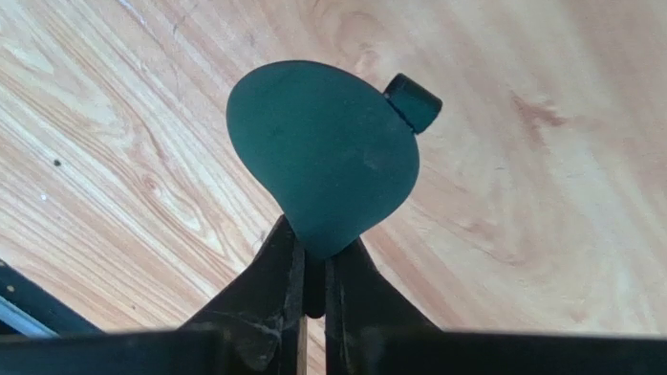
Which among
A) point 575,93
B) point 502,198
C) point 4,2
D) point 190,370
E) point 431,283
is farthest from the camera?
point 431,283

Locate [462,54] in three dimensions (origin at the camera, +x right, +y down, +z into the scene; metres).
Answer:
(0.043, -0.045, 0.207)

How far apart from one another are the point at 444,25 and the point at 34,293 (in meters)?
0.201

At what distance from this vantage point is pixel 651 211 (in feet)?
0.820

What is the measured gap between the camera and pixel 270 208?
0.240 m

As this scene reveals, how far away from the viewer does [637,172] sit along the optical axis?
0.238m

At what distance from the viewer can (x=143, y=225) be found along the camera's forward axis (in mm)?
242

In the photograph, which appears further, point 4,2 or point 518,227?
point 518,227

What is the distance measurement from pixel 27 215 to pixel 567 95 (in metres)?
0.206

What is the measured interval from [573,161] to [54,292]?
21.7 centimetres

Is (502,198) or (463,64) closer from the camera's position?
(463,64)

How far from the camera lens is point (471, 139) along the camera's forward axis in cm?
22.6

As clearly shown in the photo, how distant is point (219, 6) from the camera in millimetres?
193

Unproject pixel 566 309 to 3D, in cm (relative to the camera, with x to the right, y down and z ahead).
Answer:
(10.4, 5.4, 27.9)

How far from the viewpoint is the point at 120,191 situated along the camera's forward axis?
0.232m

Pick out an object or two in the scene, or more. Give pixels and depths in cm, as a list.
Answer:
- flat dark green compact (323, 148): 11.8 cm

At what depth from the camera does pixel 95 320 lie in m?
0.271

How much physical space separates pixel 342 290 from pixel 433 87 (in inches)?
5.08
